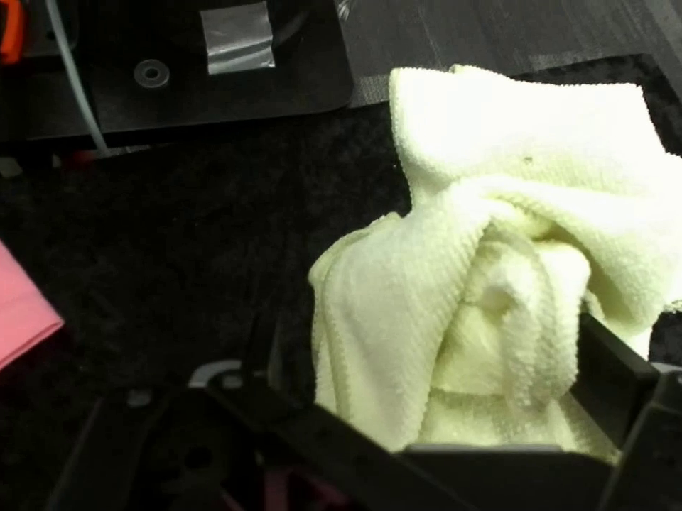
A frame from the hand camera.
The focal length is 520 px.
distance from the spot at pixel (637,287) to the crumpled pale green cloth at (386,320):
72 mm
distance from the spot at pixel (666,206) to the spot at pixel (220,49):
208 mm
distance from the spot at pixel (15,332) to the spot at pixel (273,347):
114 mm
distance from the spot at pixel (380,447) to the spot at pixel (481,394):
80 mm
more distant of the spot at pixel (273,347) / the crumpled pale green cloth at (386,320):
the crumpled pale green cloth at (386,320)
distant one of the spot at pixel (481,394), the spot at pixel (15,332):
the spot at pixel (15,332)
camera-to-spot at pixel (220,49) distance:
261 mm
